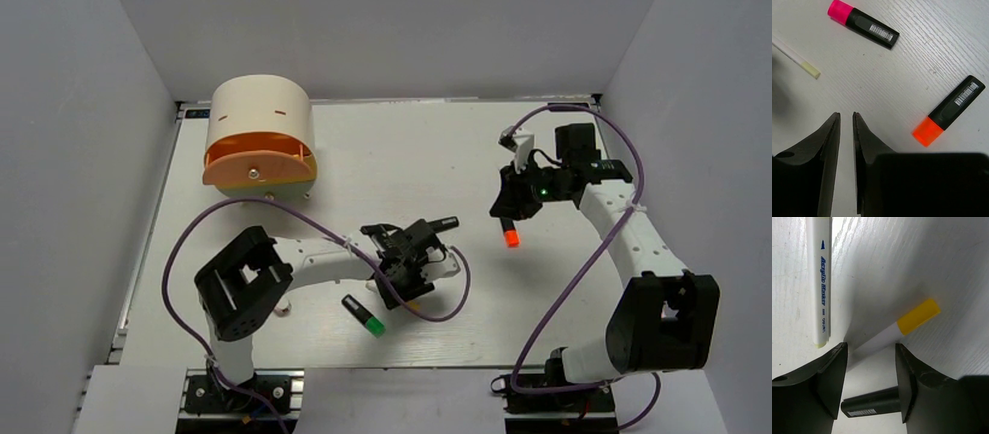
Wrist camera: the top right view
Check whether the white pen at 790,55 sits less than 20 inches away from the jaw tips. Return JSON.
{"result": true}
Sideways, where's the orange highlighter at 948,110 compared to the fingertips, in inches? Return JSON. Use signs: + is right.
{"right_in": 4.8}
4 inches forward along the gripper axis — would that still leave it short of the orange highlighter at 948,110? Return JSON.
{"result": false}
